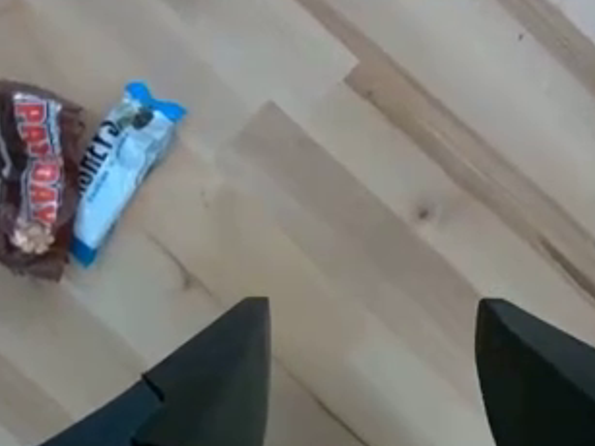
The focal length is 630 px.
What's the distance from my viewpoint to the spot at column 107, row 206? 29.4 centimetres
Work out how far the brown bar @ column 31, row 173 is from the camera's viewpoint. 28.3 centimetres
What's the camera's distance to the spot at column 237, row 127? 30.8 centimetres
